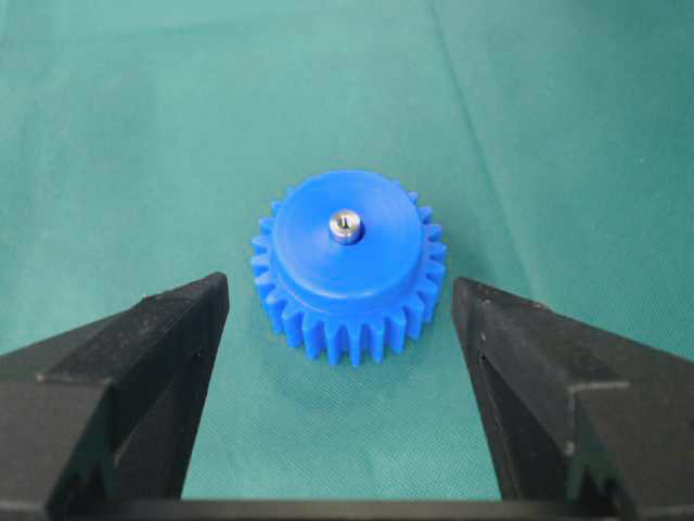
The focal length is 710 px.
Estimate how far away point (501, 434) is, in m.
0.135
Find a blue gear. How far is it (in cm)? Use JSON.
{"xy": [338, 299], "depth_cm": 26.0}
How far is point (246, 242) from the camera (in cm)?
32.4
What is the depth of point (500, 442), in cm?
13.5
